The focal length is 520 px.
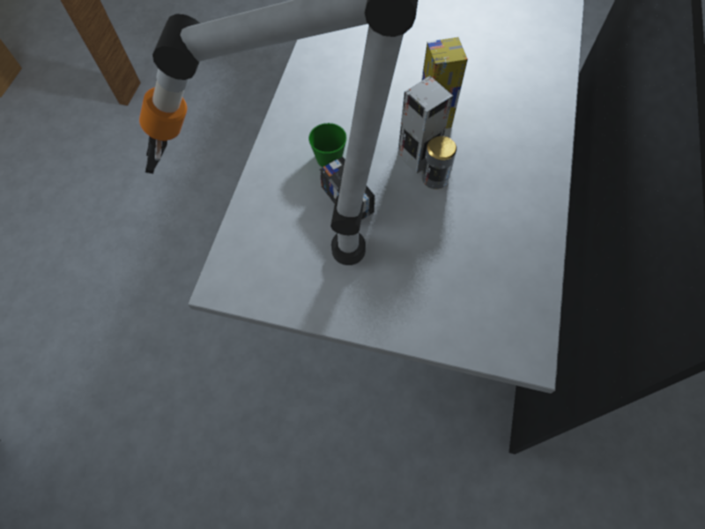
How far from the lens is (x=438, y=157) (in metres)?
1.151

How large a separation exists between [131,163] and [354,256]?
149.2cm

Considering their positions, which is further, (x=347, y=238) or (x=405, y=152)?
(x=405, y=152)

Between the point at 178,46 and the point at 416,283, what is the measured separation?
0.674 metres

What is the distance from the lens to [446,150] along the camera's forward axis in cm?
115.8

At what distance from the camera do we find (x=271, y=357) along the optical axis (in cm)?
184.0

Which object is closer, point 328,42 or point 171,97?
point 171,97

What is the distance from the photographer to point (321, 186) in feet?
4.151

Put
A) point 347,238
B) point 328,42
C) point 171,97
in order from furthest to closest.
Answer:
point 328,42 > point 347,238 > point 171,97

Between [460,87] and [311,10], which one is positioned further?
[460,87]

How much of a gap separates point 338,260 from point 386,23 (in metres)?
0.623

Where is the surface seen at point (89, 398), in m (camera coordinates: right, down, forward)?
(-0.897, 0.455, 1.783)

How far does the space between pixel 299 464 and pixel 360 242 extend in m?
0.889

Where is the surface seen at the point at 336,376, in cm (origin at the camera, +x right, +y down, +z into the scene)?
(-5.6, 38.6, 180.9)

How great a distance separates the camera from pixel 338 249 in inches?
45.24

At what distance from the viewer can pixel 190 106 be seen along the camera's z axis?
7.746 feet

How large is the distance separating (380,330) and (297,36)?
630 mm

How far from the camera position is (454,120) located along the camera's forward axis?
135.3 centimetres

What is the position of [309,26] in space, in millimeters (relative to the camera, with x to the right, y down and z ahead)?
(-52, -289, 633)

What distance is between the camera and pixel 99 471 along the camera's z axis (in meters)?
1.679

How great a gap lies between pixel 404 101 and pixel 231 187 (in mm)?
1200

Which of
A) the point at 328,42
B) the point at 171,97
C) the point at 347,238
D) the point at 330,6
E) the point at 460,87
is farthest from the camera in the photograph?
the point at 328,42

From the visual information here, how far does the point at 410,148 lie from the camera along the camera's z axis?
1231 mm
